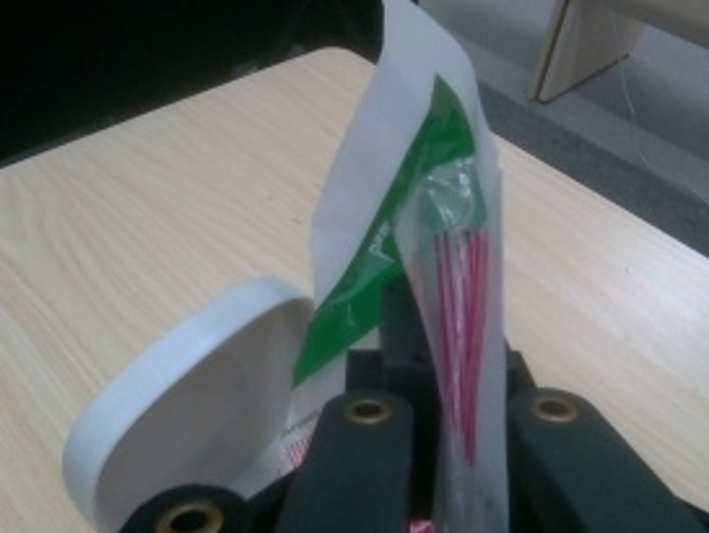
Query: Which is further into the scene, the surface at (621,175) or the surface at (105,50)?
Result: The surface at (621,175)
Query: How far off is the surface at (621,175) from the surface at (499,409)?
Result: Around 168.9 cm
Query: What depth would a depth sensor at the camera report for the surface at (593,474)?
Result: Around 5.9 cm
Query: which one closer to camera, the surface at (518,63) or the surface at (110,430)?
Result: The surface at (110,430)
